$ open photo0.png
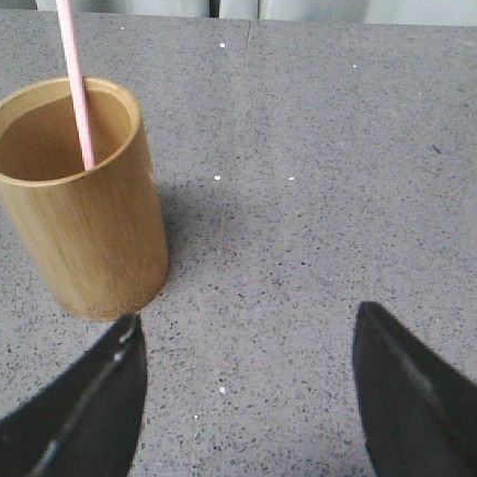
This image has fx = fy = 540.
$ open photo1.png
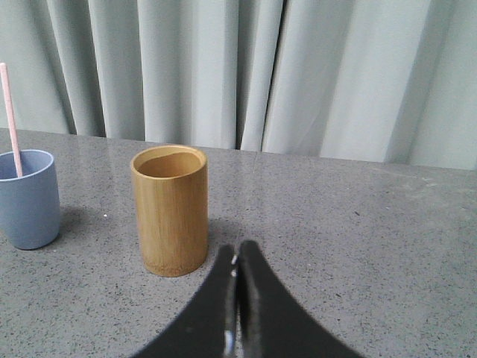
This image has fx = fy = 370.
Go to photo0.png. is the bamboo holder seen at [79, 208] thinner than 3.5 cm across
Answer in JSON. {"value": false}
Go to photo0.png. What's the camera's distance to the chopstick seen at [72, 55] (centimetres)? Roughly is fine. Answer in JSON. {"value_cm": 28}
